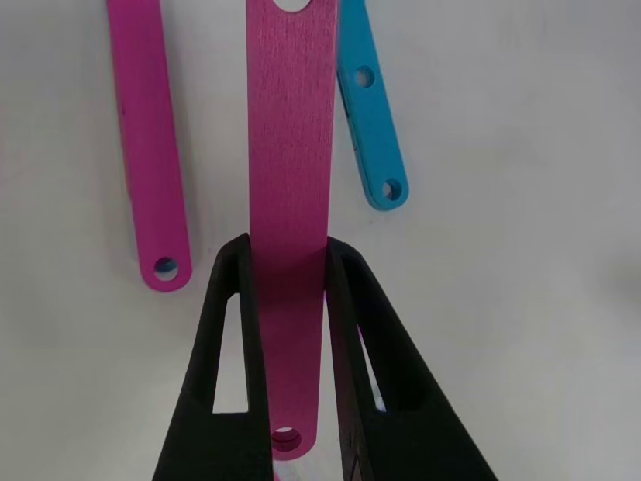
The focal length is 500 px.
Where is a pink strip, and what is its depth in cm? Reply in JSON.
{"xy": [291, 156], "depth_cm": 10.8}
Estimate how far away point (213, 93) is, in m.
0.208
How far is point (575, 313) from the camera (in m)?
0.263
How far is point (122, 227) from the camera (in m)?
0.197
